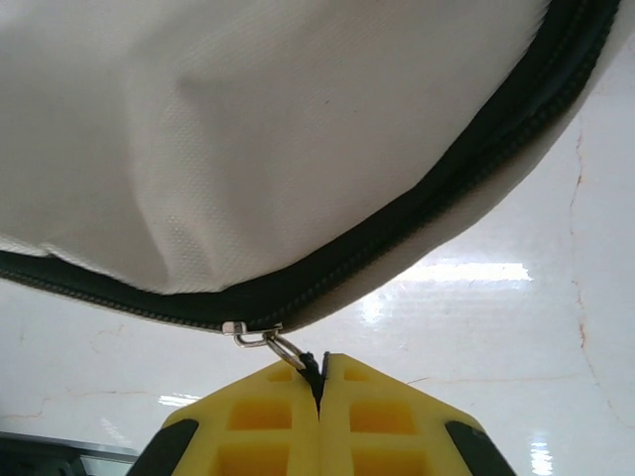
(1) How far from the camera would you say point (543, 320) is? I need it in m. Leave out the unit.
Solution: 0.186
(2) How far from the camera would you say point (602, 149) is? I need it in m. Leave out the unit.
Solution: 0.154
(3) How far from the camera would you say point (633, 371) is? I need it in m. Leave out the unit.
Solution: 0.185
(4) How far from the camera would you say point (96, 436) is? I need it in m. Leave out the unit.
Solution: 0.295
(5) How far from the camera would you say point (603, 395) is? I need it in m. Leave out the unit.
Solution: 0.193
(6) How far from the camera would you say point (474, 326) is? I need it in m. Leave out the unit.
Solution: 0.194
